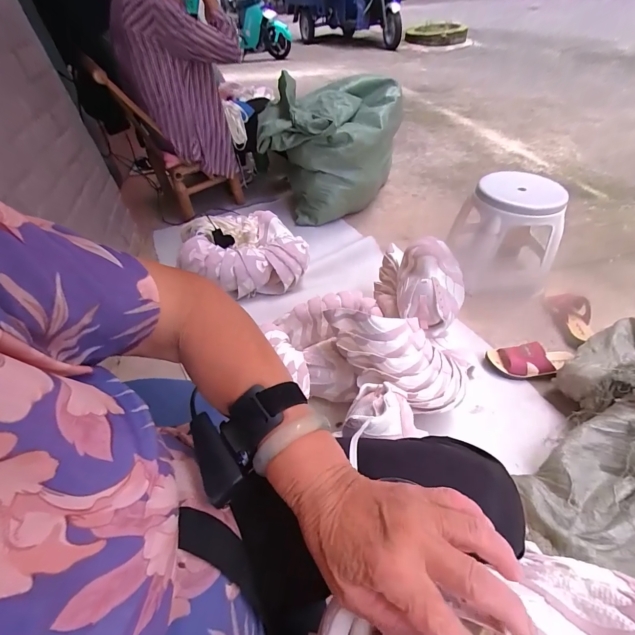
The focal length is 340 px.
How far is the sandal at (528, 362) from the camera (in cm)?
87.1
